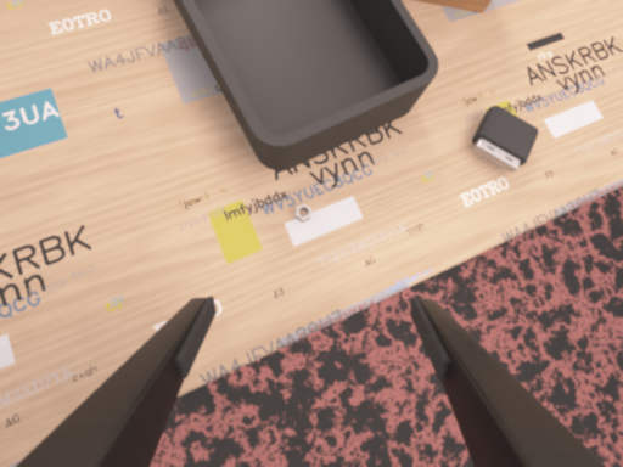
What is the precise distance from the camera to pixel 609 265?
1.132 metres

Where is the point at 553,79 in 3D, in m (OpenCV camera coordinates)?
(0.189, -0.120, 0.223)

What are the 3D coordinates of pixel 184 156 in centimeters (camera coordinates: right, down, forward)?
(-8.1, -4.9, 18.3)

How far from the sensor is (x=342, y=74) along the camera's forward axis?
7.93 inches

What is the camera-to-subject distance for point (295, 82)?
197 mm

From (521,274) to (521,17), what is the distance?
111.2cm

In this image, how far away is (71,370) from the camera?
0.509 feet

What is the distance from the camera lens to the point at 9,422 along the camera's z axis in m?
0.148

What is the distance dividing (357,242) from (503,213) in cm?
10.6

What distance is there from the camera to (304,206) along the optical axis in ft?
0.589

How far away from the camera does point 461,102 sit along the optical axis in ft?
0.693

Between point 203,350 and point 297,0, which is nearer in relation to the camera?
point 203,350

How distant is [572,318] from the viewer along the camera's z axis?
3.535ft

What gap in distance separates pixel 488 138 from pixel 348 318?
0.876 meters

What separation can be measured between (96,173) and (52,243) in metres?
0.048

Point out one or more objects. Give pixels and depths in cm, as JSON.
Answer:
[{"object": "tray", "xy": [310, 69], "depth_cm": 20.0}, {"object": "plug", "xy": [504, 139], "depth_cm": 19.5}, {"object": "nut", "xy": [303, 218], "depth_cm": 17.8}]

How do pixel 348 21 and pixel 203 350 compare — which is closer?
pixel 203 350

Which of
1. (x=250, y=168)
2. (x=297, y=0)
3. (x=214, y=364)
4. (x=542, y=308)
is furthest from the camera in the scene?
(x=542, y=308)
